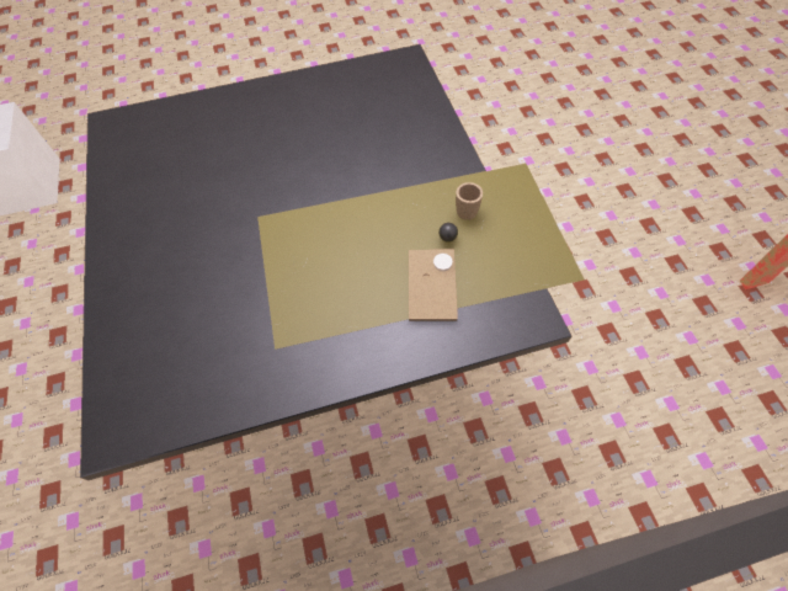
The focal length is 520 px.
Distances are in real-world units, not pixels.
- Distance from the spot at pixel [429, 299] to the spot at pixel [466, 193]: 25.7 cm
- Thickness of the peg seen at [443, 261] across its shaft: 3.6 cm
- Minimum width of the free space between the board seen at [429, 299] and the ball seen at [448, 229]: 1.7 cm
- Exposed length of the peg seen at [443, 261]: 0.9 cm
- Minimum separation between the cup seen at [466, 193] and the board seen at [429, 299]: 8.5 cm
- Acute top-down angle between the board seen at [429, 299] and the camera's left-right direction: 89 deg
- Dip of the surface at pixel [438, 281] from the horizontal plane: 0 deg
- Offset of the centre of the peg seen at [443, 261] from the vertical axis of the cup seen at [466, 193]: 15.0 cm
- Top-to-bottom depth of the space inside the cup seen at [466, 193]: 5.5 cm
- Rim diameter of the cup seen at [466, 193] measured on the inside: 4.5 cm
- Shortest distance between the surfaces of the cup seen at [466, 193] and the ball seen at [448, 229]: 3.5 cm
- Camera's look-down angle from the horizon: 60 deg
